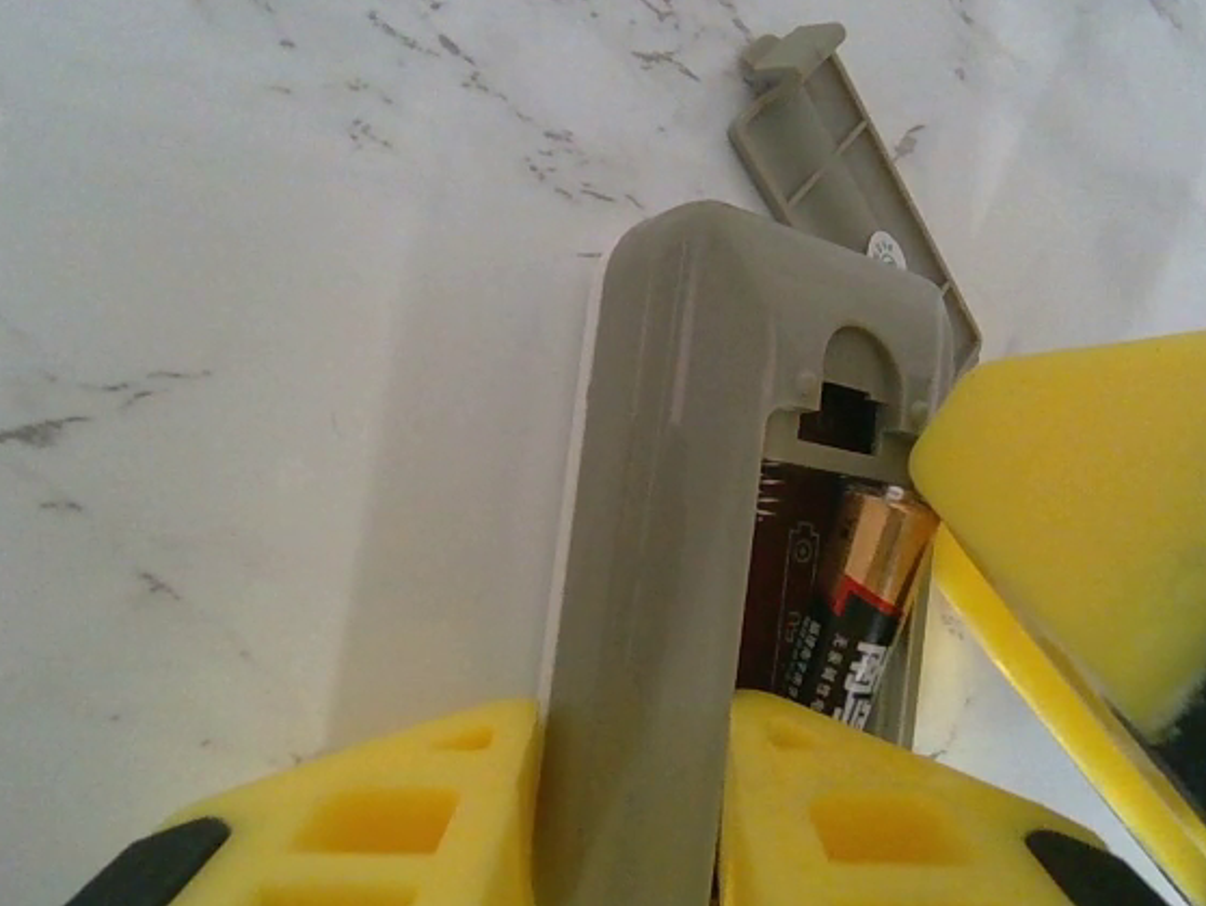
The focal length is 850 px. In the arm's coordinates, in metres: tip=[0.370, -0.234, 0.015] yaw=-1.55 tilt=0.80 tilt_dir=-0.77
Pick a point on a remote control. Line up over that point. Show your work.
Remote control: pixel (677, 500)
Going straight down, the gripper lands at: (626, 738)
Gap right in the picture ≈ -0.001 m
Gap up in the picture ≈ 0.026 m
Picture right, in the arm's axes = (cos(yaw), sin(yaw)) = (cos(-1.55), sin(-1.55)) = (0.021, -1.000)
Picture up, in the arm's axes = (-sin(yaw), cos(yaw)) = (1.000, 0.021)
Move = gap right · picture right + gap up · picture up = -0.001 · (0.021, -1.000) + 0.026 · (1.000, 0.021) = (0.026, 0.002) m
Target = tip + move = (0.370, -0.234) + (0.026, 0.002) = (0.396, -0.232) m
Length of the move = √(0.026² + 0.002²) = 0.026 m
Already lined up (within 0.02 m)? 0.026 ≥ 0.02, so no
